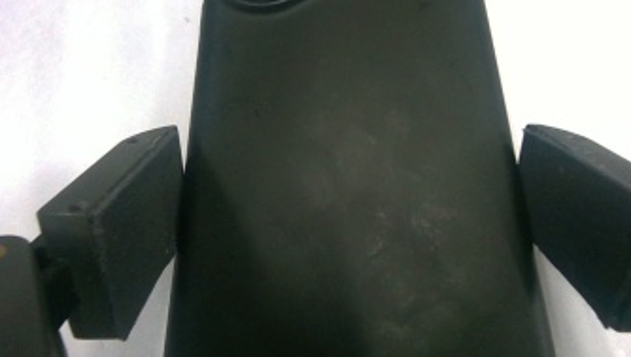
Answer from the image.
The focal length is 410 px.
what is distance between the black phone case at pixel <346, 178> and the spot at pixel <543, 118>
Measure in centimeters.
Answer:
Somewhere around 6.1cm.
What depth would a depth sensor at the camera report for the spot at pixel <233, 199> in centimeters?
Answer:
Approximately 8.7cm.
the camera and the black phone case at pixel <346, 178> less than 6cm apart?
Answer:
No.
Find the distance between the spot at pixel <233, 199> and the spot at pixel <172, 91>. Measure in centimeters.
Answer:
~4.3cm
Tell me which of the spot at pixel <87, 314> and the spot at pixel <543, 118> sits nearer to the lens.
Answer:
The spot at pixel <87, 314>.
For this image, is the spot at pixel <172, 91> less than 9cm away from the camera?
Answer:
No.
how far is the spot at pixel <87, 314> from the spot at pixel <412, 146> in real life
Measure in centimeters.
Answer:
Close to 6.8cm.
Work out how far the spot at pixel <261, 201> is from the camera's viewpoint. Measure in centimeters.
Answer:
Roughly 8.6cm.
